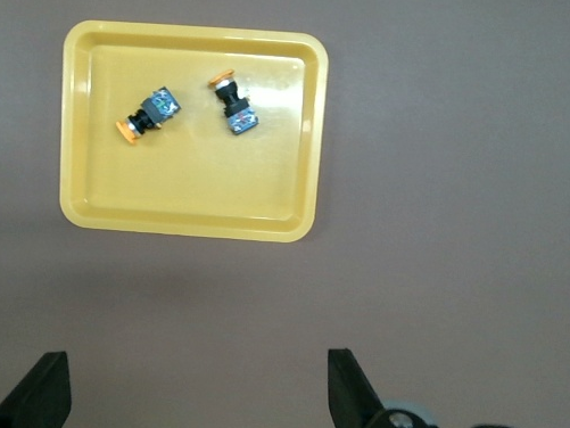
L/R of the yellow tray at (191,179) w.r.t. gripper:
Left.
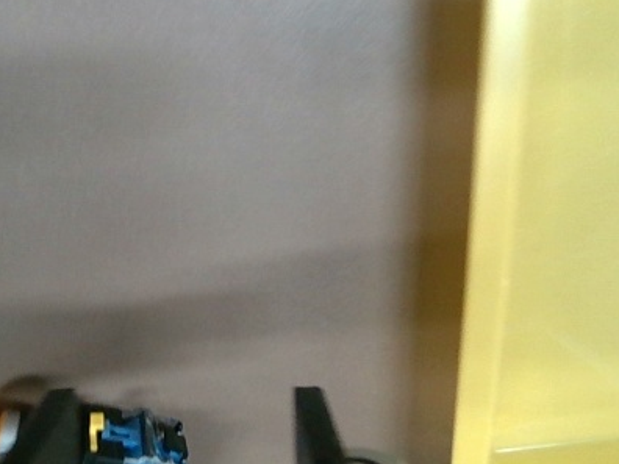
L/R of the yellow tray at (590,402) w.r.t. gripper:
Right.
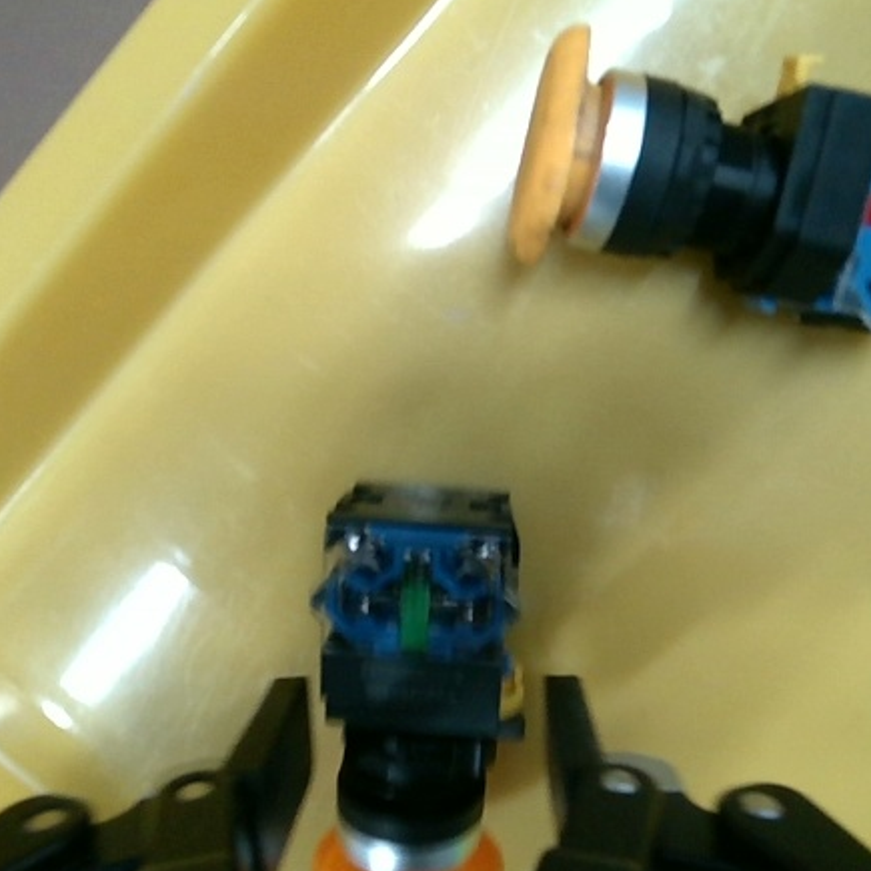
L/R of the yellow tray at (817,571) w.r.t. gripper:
Right.
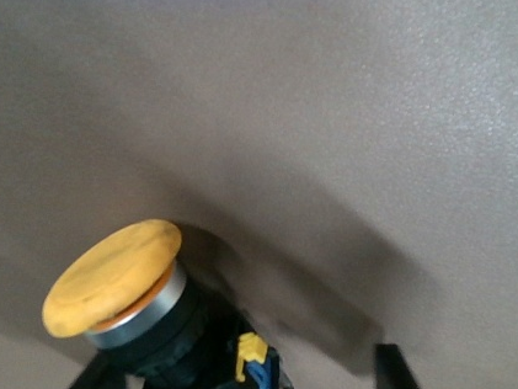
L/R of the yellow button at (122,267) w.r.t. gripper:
Left.
